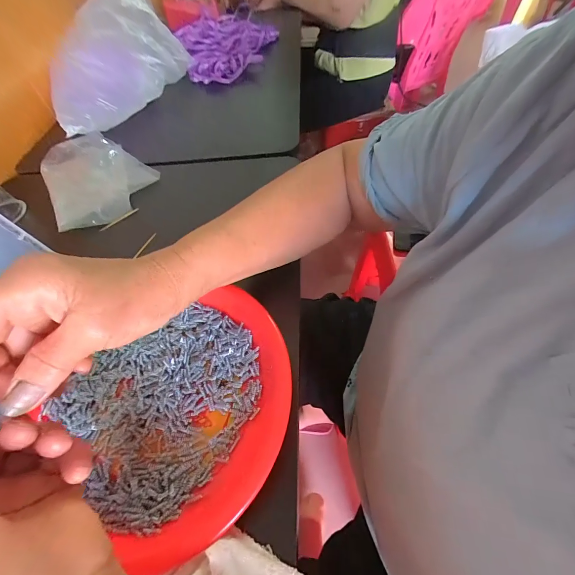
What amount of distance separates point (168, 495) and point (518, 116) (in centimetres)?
32.8

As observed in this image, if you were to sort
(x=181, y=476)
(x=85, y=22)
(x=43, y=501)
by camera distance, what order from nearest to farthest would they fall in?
(x=43, y=501)
(x=181, y=476)
(x=85, y=22)

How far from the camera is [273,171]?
48.8cm

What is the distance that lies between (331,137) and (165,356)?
1142mm

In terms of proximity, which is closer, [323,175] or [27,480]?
[27,480]

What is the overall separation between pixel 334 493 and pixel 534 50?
977mm

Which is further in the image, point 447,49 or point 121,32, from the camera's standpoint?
point 447,49

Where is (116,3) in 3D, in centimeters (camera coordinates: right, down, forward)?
(-30.9, -51.3, 54.9)

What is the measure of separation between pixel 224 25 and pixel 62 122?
1.513 feet

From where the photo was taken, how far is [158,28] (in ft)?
1.930

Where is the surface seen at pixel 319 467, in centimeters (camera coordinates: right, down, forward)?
(9.3, 51.7, 87.4)

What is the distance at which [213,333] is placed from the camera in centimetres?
29.2

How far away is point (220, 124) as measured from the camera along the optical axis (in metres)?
0.834

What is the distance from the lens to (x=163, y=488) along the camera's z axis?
223 mm

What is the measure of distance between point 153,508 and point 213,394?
0.085 metres

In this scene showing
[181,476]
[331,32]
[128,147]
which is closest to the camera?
[181,476]

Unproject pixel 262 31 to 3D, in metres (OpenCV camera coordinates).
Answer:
(-0.059, -0.602, 0.716)

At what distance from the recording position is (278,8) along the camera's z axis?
951 millimetres

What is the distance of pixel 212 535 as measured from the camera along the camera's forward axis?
19.4 cm

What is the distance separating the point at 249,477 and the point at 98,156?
0.524 m

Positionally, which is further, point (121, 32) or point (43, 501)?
point (121, 32)

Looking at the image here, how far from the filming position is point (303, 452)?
881mm

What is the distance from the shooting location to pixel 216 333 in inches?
11.47
